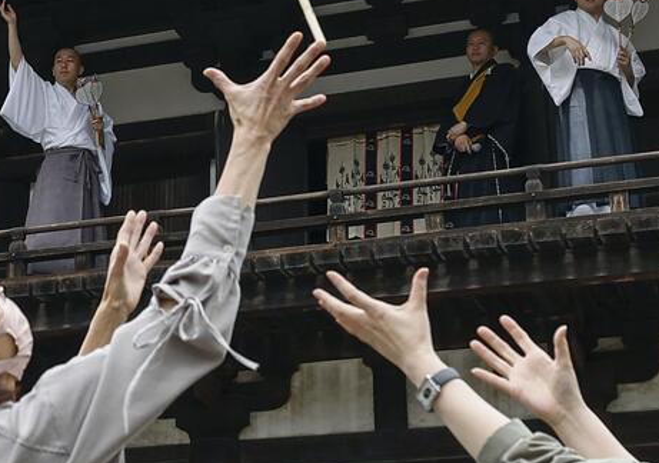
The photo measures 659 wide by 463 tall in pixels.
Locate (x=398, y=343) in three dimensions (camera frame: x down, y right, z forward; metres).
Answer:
(0.22, 0.13, 2.85)

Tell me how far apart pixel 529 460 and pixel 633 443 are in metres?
6.23

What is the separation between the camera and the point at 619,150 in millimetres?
8809

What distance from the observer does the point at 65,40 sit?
10484 millimetres

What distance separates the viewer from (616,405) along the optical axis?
8750mm

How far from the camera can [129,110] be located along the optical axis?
34.7ft

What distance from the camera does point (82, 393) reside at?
266 cm

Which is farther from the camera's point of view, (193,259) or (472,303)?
(472,303)

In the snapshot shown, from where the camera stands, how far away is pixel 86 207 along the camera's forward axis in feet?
32.4

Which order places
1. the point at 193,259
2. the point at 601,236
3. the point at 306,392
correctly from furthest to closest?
1. the point at 306,392
2. the point at 601,236
3. the point at 193,259

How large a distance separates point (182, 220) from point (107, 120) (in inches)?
38.5

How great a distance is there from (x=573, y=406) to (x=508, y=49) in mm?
6883

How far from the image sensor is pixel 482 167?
9297 millimetres

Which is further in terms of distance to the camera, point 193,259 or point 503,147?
point 503,147

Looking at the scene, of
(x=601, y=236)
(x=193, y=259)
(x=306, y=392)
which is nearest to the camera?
(x=193, y=259)

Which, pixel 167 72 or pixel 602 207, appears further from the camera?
pixel 167 72

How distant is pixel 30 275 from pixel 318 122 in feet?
7.33

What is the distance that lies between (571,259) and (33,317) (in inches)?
128

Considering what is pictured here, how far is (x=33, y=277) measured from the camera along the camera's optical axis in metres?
8.87

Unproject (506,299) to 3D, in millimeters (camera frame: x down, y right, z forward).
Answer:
(383, 1002, 8320)

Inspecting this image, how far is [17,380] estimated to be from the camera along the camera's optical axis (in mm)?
3035

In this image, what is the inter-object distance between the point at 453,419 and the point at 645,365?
619 centimetres

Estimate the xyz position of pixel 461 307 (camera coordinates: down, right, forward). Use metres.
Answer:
(0.44, 0.76, 8.47)
